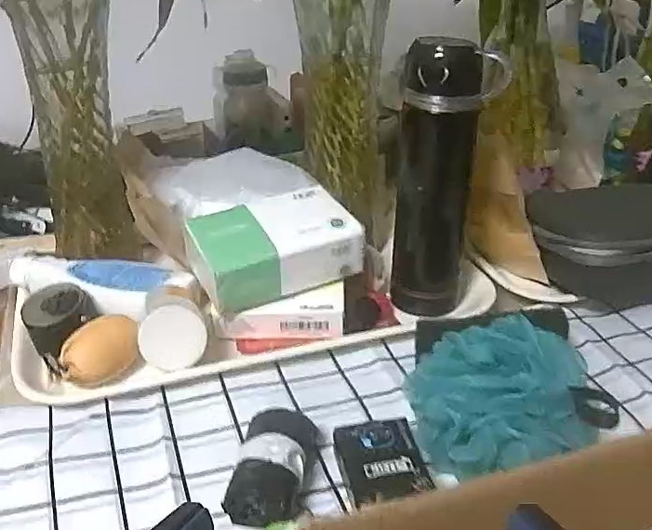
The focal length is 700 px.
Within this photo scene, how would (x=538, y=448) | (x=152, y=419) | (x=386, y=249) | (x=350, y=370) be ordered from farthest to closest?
(x=386, y=249)
(x=350, y=370)
(x=152, y=419)
(x=538, y=448)

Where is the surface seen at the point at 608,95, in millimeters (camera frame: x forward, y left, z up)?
(803, -351, 223)

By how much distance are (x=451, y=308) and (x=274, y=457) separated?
26.5cm

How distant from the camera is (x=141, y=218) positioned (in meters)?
0.60

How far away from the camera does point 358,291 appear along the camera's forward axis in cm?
61.5

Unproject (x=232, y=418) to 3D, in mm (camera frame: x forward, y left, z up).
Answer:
(492, 69, -111)

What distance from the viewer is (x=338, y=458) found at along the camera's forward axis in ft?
1.42

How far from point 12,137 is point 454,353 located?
37.45 inches

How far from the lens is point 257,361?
0.54 metres

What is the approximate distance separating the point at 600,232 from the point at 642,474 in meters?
0.40

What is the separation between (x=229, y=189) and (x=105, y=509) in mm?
333

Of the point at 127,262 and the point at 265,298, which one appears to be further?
the point at 127,262

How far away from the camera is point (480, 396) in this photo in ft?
1.22

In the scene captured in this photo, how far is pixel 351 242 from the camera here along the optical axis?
0.57 metres

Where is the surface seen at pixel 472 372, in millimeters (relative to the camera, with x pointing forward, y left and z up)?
(385, -83, -60)

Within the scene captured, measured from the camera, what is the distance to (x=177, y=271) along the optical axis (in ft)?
1.98

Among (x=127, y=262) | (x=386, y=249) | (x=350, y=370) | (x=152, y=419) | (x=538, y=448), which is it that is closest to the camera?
(x=538, y=448)

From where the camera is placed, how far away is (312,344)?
550 mm

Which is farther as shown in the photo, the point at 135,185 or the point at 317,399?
the point at 135,185

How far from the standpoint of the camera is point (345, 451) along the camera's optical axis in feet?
1.40

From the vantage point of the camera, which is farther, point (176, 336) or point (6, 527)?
point (176, 336)

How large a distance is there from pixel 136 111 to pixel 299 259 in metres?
0.68

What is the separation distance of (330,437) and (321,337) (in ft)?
0.37
